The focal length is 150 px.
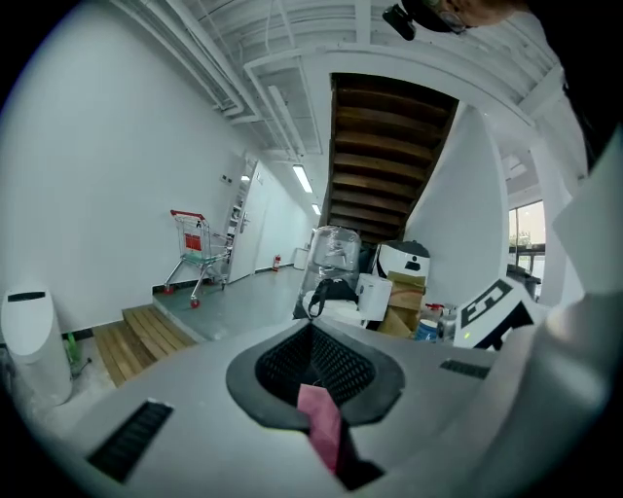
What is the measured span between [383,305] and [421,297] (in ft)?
1.202

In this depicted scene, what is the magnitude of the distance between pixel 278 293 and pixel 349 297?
1461 mm

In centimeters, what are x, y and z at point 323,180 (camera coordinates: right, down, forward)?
(29.7, -162.7, 330.4)

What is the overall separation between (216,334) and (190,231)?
1.033 meters

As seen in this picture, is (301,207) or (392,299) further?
(301,207)

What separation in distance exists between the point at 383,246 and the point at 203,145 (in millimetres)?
2330

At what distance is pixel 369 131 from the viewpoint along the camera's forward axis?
1.326 m

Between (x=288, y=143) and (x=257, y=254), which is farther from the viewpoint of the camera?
(x=257, y=254)

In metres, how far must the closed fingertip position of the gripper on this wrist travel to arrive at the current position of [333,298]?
1.041

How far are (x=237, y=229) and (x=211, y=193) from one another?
2.049 ft

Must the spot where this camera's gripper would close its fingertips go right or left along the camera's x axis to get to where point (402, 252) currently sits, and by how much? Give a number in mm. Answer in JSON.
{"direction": "right", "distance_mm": 876}

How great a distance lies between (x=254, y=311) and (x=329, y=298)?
37.51 inches

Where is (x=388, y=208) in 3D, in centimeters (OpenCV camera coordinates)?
(112.4, -57.9, 194.1)

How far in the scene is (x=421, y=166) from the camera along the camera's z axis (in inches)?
56.06

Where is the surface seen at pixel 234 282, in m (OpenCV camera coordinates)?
(-1.238, 0.550, 2.172)

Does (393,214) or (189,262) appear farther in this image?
(393,214)

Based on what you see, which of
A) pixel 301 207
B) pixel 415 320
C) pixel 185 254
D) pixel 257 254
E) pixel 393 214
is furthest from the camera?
pixel 301 207

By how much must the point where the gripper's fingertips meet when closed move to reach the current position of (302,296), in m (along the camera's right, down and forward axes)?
(-0.101, 0.448, 1.383)

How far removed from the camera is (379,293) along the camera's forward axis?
104.2cm

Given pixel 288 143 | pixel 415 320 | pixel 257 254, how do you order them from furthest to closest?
pixel 257 254
pixel 288 143
pixel 415 320

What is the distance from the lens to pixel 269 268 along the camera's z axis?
3585mm

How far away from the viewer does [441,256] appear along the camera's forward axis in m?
1.221

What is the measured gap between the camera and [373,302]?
1.040m

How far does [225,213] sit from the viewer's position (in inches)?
74.55

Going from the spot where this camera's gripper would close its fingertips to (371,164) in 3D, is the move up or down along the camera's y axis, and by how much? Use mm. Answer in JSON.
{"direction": "up", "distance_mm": 1070}

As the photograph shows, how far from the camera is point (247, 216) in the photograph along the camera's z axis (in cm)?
221.0

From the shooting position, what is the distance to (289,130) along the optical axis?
1.722m
